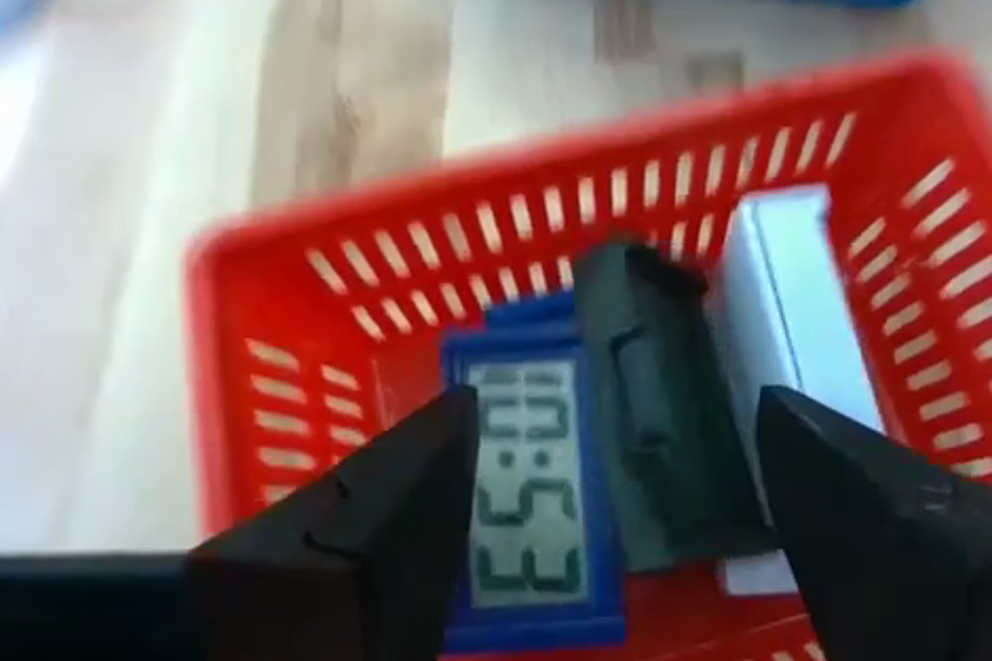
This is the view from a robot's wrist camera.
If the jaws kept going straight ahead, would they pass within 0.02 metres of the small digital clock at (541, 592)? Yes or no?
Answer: No
